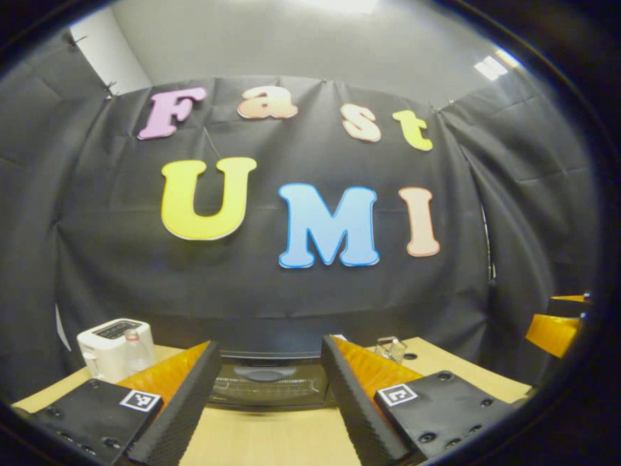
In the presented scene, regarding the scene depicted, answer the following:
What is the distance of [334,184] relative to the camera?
0.838 m

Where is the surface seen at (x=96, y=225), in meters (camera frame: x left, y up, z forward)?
(0.798, 0.042, 0.563)

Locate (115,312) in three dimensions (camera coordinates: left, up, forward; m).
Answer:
(0.703, -0.339, 0.546)

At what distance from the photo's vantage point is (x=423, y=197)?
36.37 inches

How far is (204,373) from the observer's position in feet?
0.297

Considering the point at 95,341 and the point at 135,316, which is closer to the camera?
the point at 95,341

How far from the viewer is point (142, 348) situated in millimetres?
315

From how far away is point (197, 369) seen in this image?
0.087 metres

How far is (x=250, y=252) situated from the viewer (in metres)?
0.714

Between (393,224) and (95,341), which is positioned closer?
(95,341)

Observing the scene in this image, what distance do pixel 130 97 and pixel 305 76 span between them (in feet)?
3.304

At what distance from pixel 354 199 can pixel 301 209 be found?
0.702 feet

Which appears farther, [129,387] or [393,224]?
[393,224]

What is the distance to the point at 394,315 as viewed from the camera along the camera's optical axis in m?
0.771

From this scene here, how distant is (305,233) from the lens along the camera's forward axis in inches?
30.14

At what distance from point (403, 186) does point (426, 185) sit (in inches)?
5.93

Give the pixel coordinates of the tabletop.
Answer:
(263,451)

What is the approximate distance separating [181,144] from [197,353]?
0.920 metres
